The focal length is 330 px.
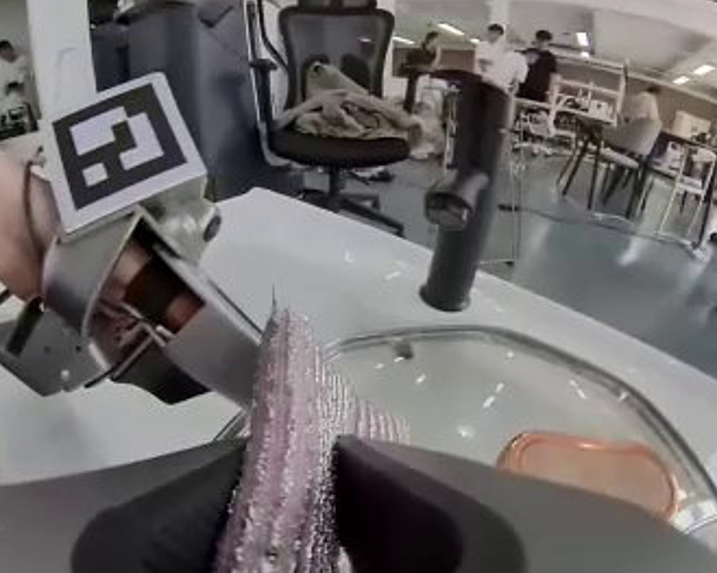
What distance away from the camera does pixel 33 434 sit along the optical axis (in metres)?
0.139

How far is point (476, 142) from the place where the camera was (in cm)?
21.5

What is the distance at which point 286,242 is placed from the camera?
14.38 inches

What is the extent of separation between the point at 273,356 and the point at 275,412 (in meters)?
0.019

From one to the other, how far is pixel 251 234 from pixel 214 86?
41.08 inches

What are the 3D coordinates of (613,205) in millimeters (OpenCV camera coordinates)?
(2112, -621, 2351)

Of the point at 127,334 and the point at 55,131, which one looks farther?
the point at 127,334

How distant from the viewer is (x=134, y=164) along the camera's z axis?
109 mm

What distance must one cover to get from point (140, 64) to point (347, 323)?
1471 mm

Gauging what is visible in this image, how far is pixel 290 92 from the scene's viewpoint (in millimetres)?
1276

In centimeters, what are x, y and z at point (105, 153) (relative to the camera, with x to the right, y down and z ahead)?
(-10.4, -5.5, 10.5)

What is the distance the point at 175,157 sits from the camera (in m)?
0.116

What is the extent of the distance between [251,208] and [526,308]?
35.9 cm

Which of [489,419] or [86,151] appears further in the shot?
[489,419]

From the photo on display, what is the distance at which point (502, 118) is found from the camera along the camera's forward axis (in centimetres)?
20.6

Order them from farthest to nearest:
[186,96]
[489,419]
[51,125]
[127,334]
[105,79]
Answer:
1. [105,79]
2. [186,96]
3. [489,419]
4. [127,334]
5. [51,125]

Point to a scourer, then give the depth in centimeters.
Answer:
(288, 454), 7.9 centimeters

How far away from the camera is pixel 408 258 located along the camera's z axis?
13.69 inches
